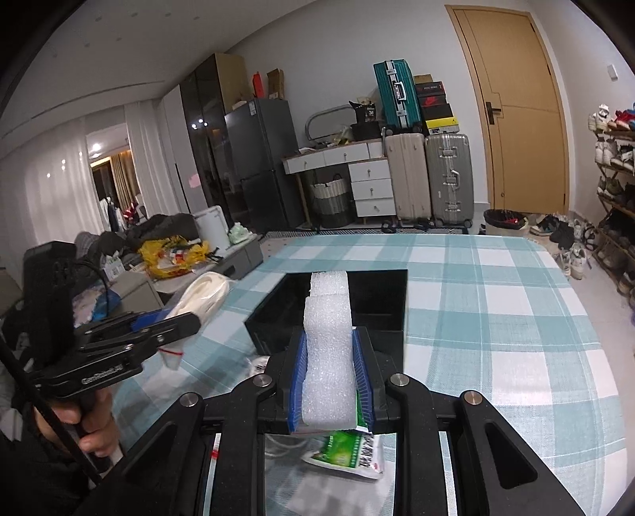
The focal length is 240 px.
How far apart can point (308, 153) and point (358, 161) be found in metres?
0.47

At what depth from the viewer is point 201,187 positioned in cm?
280.7

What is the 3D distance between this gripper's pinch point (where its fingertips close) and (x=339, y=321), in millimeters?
22

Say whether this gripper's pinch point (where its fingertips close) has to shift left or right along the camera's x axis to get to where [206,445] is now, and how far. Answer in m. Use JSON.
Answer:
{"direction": "left", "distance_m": 0.039}

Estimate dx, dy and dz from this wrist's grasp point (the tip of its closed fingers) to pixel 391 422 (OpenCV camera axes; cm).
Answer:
(1.8, 0.8, -6.7)

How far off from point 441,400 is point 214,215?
1216 millimetres

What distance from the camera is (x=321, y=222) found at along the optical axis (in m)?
2.31

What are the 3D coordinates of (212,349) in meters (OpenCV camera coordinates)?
(-0.183, 0.117, 0.339)

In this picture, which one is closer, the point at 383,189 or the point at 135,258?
the point at 135,258

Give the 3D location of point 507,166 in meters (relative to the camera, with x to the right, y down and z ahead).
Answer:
(1.618, -0.988, 1.609)

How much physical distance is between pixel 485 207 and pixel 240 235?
6.889 feet

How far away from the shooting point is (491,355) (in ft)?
0.75

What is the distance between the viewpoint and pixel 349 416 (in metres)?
0.09

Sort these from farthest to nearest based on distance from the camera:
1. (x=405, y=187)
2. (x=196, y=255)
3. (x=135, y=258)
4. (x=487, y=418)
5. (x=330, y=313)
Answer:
(x=405, y=187), (x=135, y=258), (x=196, y=255), (x=330, y=313), (x=487, y=418)

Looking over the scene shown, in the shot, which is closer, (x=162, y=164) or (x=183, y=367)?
(x=183, y=367)

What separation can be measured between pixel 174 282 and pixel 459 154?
1911 millimetres

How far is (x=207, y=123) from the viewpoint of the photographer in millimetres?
2221

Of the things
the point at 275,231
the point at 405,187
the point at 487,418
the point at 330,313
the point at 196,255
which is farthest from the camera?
the point at 275,231

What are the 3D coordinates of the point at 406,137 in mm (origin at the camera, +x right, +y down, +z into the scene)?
(574, -1029, 1544)

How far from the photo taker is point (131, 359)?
0.11 metres

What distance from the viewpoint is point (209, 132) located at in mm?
2293

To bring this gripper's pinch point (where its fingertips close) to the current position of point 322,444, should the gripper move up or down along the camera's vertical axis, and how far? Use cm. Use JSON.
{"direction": "down", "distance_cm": 11.2}

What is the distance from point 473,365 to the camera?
22.6 centimetres

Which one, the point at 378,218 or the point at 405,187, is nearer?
the point at 405,187

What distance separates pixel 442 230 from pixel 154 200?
3.65 metres

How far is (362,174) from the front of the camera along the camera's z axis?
1.87 m

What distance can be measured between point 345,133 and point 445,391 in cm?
204.0
